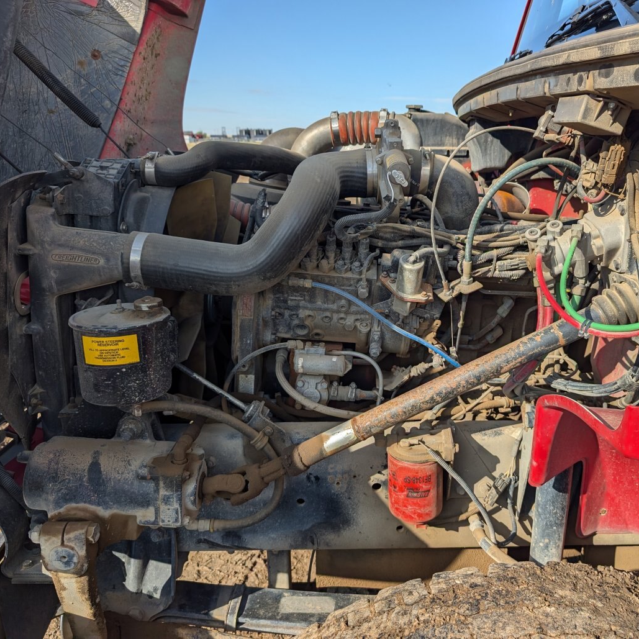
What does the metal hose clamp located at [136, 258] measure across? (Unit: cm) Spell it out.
Two centimetres.
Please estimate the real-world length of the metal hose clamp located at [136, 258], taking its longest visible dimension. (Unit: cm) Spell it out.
Ten centimetres.
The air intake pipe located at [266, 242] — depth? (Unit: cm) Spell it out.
One hundred twenty-seven centimetres.
